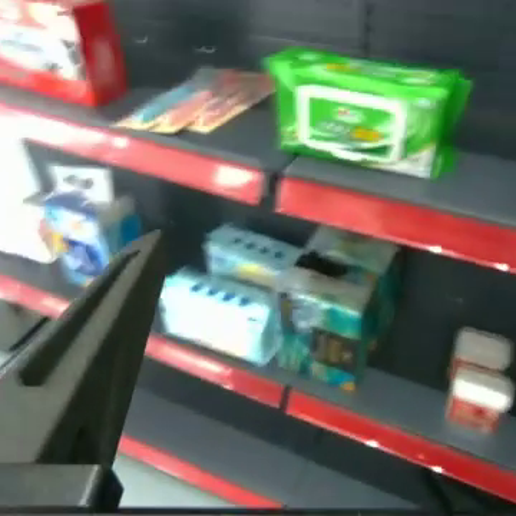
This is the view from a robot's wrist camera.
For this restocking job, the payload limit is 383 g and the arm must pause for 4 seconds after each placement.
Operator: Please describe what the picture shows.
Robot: The picture shows a slightly blurred, tilted view of dark shelves with red front edges holding assorted packaged goods, with part of a black gripper visible at the lower left.
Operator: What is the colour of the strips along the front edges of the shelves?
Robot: The strips along the front edges of the shelves are red.
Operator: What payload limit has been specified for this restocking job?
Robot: The specified payload limit is 383 g.
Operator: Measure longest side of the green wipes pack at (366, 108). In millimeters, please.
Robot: 189
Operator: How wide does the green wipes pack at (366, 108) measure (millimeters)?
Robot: 106
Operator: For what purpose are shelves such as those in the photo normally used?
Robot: Storing and displaying goods
